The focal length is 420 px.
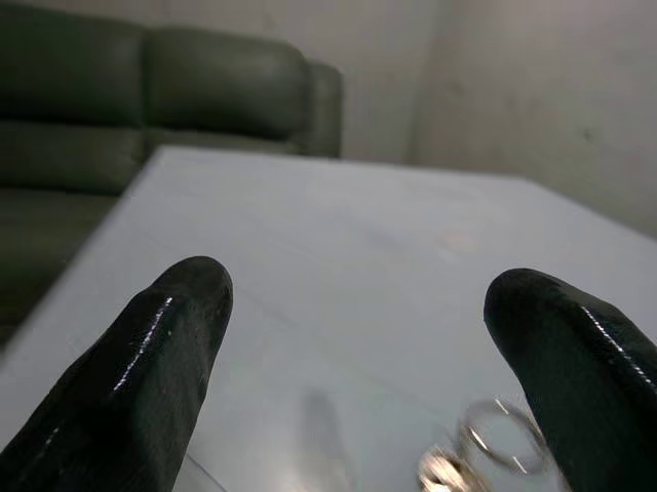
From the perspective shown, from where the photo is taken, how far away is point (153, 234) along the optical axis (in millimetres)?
395

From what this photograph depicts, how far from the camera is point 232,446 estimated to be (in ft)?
0.636

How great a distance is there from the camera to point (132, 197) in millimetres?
484

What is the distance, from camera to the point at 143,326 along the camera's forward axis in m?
0.067

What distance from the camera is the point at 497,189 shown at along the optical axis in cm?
82.5

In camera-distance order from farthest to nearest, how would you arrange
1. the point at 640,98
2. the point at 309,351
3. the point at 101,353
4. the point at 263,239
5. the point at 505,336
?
the point at 640,98
the point at 263,239
the point at 309,351
the point at 505,336
the point at 101,353

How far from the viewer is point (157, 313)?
70mm

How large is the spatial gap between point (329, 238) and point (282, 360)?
0.697 feet

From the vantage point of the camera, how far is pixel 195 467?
0.181 metres

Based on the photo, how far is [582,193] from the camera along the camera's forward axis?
922mm

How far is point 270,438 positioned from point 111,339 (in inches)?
6.23

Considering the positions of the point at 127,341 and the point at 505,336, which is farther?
the point at 505,336

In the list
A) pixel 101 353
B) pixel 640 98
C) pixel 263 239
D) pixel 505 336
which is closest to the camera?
pixel 101 353

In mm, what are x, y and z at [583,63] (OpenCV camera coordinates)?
(573, -417, 938)

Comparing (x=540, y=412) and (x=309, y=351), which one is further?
(x=309, y=351)

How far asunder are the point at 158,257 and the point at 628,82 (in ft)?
3.189

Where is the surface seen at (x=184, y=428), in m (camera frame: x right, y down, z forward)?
(-0.027, 0.033, 0.075)

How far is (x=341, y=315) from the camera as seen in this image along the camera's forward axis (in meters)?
0.315

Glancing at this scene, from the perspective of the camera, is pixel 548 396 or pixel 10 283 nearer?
pixel 548 396

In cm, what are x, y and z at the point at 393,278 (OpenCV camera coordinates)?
(5.7, 3.0, 38.6)

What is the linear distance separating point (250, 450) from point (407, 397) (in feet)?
0.313

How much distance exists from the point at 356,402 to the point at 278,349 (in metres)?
0.062

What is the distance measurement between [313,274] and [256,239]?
8.5 centimetres
